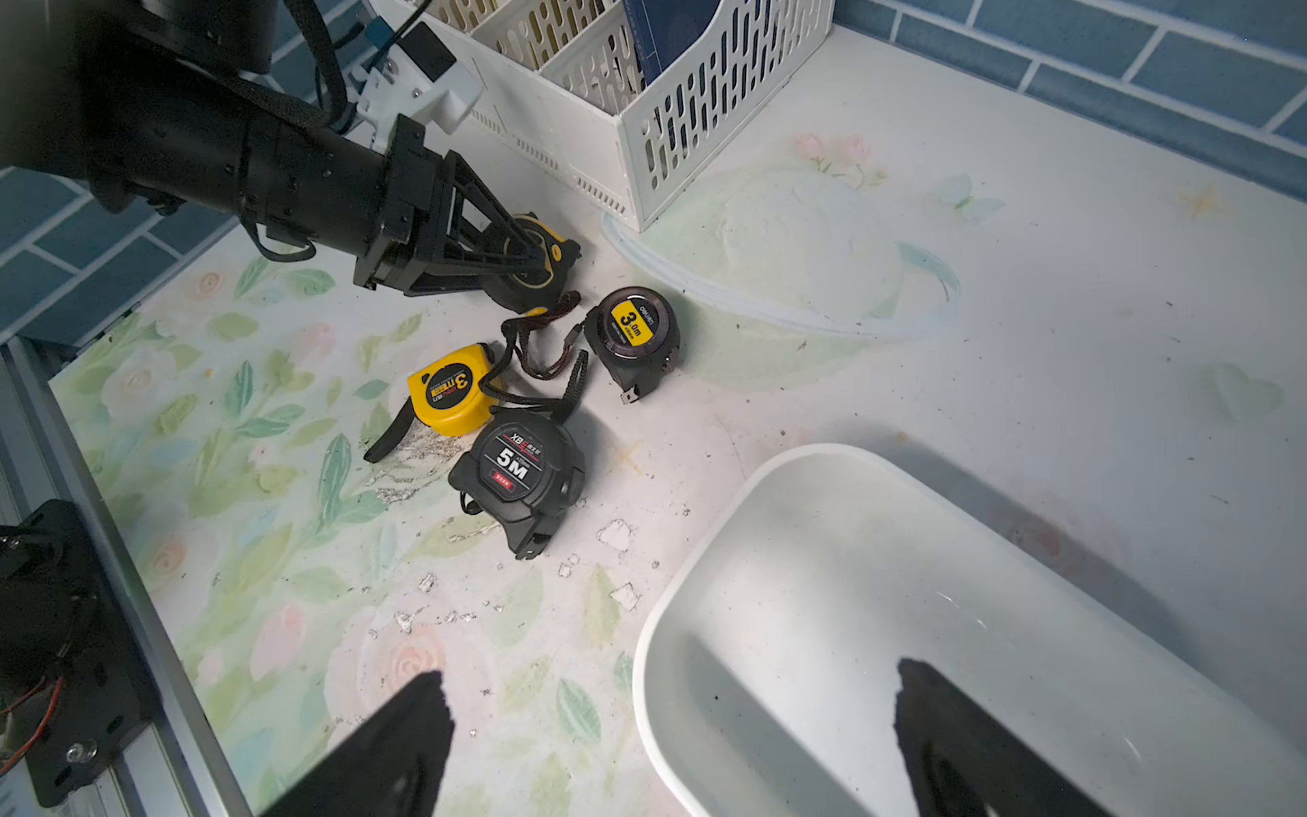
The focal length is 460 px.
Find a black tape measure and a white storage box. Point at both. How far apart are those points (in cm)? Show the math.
Black tape measure: pixel (633, 333), depth ≈ 30.1 cm
White storage box: pixel (623, 137), depth ≈ 30.7 cm
Gap across the image ≈ 12.3 cm
Depth gap = 30.7 - 30.1 = 0.6 cm
Total distance = √(gap across the image² + depth gap²) = √(12.3² + 0.6²) = 12.3 cm
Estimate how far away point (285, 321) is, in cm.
39.7
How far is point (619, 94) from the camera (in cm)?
41.2
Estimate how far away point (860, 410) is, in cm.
30.0
